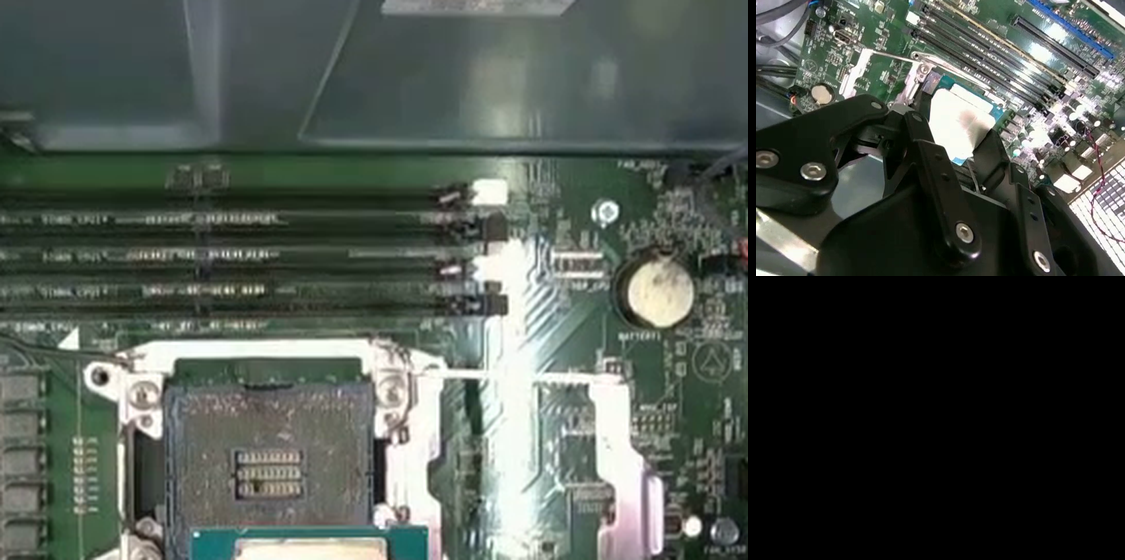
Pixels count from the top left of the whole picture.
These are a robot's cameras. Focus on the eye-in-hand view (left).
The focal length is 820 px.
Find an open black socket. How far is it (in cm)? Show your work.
Position in the image: (269, 461)
Edge pixels: (163, 477), (378, 454)
Span in the image = sqrt((378 - 163)^2 + (477 - 454)^2) = 216 px
Physical span ≈ 6.1 cm
Distance = focal length * physical span / span in the image = 820 * 6.1 / 216 = 23.2 cm
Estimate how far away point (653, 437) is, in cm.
24.0
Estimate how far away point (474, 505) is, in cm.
23.7
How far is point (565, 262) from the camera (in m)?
0.24
